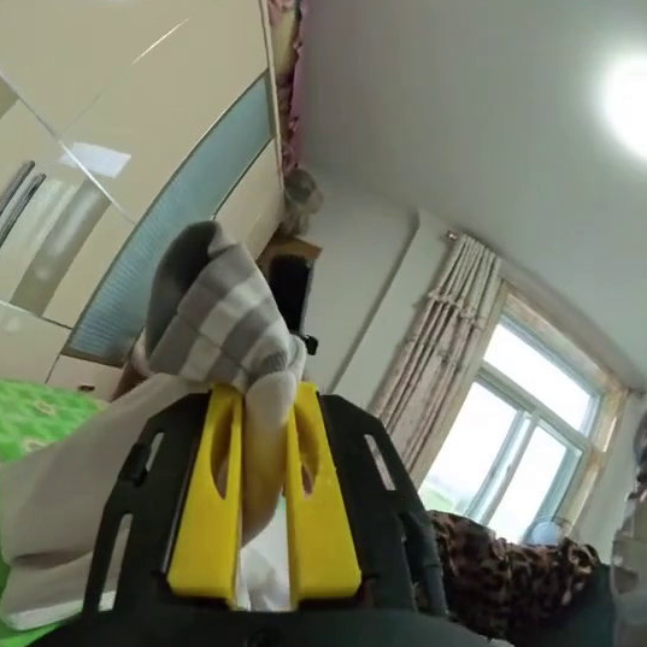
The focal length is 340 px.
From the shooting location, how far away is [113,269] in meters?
1.170

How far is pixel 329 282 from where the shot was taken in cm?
308.2

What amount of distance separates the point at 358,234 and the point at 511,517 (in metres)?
3.228

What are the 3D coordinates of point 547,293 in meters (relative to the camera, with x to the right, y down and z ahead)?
(2.209, -0.372, 3.021)

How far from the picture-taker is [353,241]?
125.52 inches

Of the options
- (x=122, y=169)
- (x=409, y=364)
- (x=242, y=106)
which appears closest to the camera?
(x=122, y=169)

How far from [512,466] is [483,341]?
4.298ft

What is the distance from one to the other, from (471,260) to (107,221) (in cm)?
284.6

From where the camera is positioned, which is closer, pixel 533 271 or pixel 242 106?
pixel 242 106

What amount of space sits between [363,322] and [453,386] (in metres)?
0.934

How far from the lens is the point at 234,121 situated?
1.461 metres

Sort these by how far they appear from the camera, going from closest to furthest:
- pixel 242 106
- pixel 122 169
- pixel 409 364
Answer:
pixel 122 169 < pixel 242 106 < pixel 409 364

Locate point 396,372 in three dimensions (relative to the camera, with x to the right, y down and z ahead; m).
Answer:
(0.591, 0.376, 2.678)

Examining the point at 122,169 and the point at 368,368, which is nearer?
the point at 122,169

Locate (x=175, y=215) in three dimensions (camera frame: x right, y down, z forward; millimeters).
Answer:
(-645, -515, 1414)

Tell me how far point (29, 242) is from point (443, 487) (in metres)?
3.601

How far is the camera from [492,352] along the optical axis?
10.485 ft

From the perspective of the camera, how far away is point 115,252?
1137 millimetres

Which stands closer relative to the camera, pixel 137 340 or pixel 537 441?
pixel 137 340

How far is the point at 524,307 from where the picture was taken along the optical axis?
311.0 centimetres

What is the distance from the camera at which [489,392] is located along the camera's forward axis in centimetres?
326.7

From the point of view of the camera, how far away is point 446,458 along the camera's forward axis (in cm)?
308.4

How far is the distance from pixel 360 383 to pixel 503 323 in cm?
169.4
